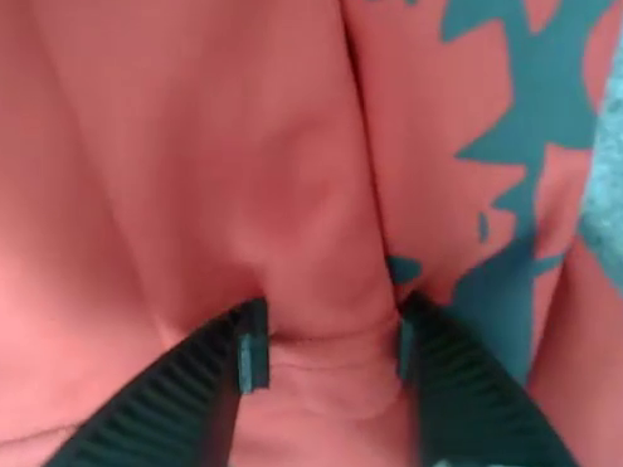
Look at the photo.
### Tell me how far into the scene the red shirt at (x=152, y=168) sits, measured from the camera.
10.7 cm.

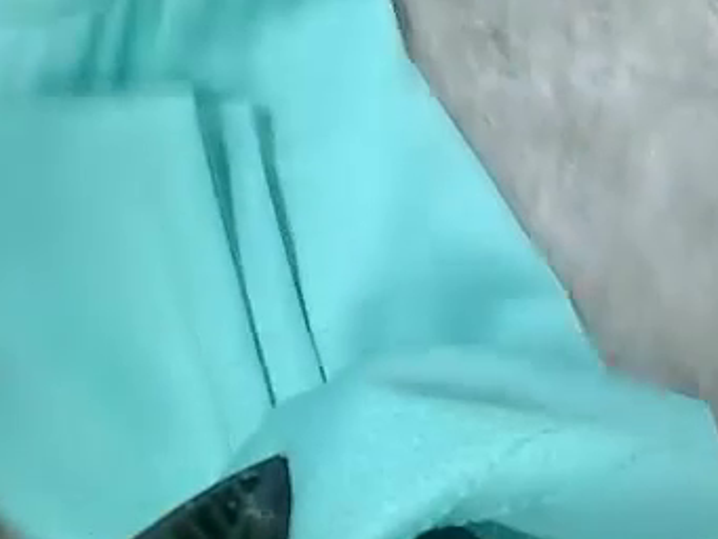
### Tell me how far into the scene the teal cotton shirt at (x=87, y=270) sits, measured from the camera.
18.7 cm.

